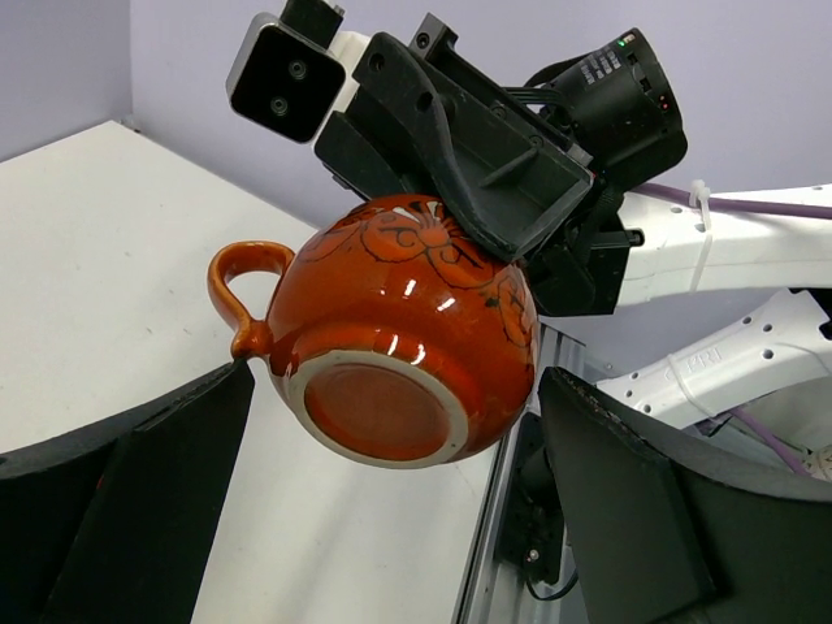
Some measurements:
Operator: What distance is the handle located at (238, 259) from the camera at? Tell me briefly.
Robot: Looks like 17.5 cm.
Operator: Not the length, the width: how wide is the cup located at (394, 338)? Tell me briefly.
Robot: My estimate is 7.6 cm.
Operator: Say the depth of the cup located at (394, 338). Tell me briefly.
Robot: About 12.1 cm.
